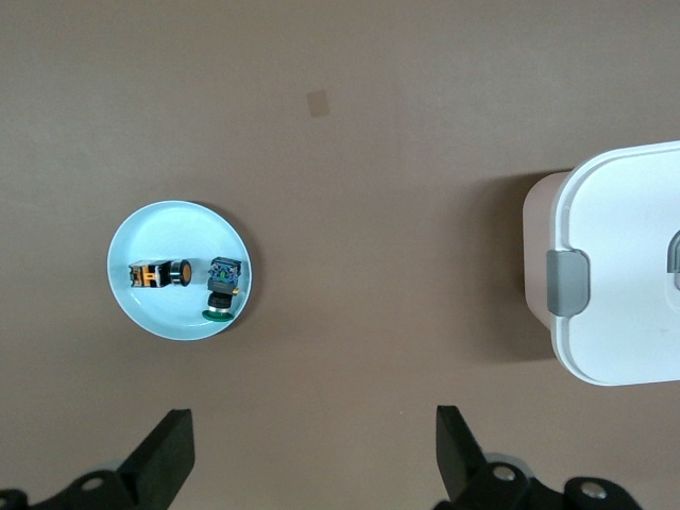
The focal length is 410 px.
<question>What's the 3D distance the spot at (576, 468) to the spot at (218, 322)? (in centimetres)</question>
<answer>The vector from the spot at (576, 468) to the spot at (218, 322) has a length of 56.0 centimetres.</answer>
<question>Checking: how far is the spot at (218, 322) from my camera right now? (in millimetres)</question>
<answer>The depth of the spot at (218, 322) is 530 millimetres.</answer>
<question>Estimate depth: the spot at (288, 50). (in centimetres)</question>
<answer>From where the picture was taken, the spot at (288, 50) is about 48.9 centimetres away.</answer>
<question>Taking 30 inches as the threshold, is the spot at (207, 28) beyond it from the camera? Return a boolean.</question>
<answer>false</answer>
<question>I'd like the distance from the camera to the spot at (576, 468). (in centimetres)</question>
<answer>The estimated depth of the spot at (576, 468) from the camera is 60.5 centimetres.</answer>
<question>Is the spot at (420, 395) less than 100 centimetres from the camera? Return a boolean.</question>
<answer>true</answer>
